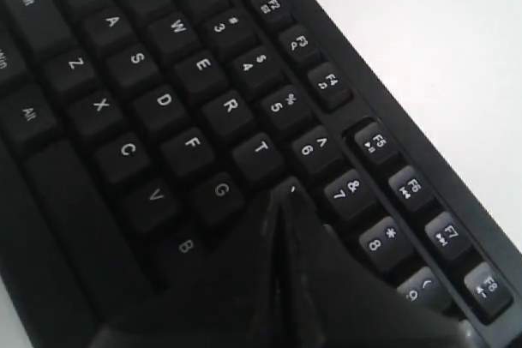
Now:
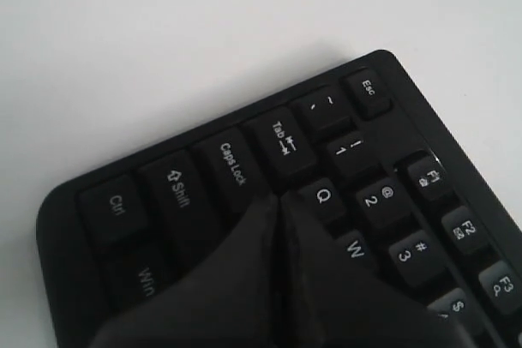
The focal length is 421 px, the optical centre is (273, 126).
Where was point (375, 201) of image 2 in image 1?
out of view
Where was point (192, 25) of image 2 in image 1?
out of view
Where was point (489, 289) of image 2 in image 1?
[288, 45]
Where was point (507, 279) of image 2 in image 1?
[303, 38]
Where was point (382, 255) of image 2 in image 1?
[202, 30]
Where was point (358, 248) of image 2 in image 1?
[181, 25]
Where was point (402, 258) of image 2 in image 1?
[217, 30]
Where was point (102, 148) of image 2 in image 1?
out of view
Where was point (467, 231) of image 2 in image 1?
[273, 7]
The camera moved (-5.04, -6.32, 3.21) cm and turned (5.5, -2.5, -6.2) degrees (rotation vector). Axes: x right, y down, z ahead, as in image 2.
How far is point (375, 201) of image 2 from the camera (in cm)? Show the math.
In image 1: out of view, so can't triangulate
Depth ≈ 13.8 cm
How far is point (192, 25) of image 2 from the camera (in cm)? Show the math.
In image 1: out of view, so can't triangulate
Depth ≈ 18.5 cm
